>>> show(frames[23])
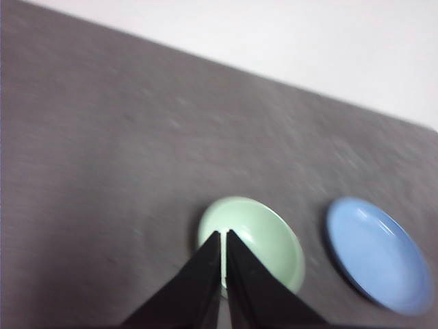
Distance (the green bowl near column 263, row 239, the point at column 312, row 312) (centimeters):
36.5
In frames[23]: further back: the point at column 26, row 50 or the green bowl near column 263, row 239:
point at column 26, row 50
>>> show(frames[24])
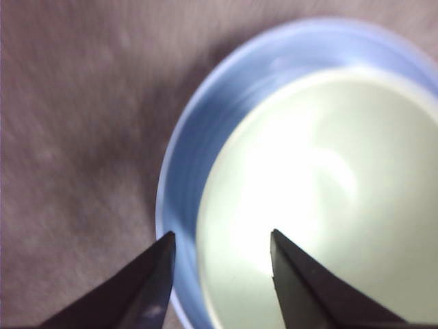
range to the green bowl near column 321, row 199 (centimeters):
19.1
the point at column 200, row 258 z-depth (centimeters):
14.1
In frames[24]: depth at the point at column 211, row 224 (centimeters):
15.4
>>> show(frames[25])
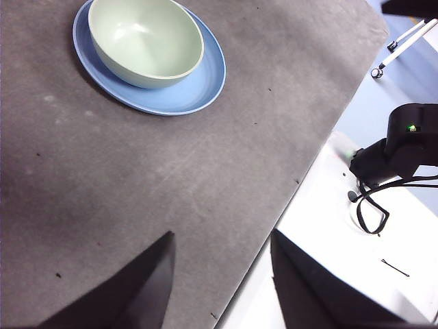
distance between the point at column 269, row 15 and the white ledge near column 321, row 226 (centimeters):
41.0
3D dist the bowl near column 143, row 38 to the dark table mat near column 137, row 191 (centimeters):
22.6
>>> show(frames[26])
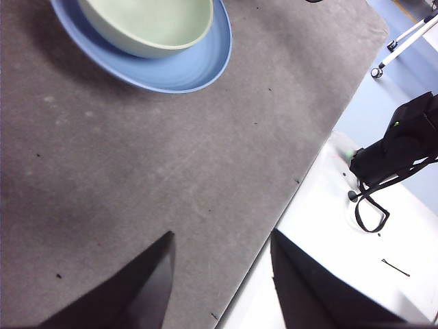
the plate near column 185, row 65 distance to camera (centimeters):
39.6
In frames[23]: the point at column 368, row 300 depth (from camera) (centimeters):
47.1
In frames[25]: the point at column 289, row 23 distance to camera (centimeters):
62.2
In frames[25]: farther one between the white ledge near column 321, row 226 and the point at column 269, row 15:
point at column 269, row 15
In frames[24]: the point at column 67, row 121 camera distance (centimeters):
16.0
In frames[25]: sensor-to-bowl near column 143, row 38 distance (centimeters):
43.7
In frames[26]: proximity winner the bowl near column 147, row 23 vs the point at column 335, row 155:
bowl near column 147, row 23
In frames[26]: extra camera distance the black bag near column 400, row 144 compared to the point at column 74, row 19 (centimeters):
9.6
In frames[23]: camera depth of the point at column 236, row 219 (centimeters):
42.4
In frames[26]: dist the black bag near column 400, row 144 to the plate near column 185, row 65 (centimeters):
30.5
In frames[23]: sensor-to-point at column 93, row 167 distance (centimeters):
41.6
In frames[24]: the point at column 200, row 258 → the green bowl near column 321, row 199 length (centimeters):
8.9
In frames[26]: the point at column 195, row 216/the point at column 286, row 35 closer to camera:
point at column 195, row 216
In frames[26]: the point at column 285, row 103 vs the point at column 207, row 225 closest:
point at column 207, row 225
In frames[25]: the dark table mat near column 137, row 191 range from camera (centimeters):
35.0
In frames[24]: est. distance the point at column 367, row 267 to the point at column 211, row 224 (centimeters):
9.6
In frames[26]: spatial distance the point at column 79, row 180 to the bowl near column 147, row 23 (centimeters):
22.0
